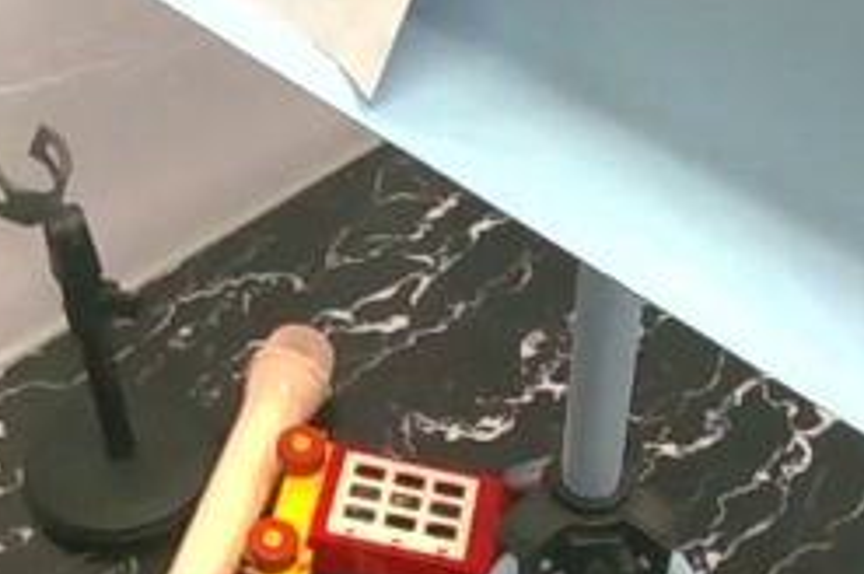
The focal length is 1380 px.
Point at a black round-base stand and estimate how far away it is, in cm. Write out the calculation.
Location: (96, 502)
Opposite edges: (24, 482), (212, 467)
Apparent size = √((212 − 24)² + (482 − 467)²) = 189 px
True size ≈ 10.5 cm
Depth = focal length × true size / apparent size = 1380 × 10.5 / 189 = 76.7 cm
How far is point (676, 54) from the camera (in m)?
0.261
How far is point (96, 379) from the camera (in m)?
0.728
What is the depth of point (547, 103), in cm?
28.4
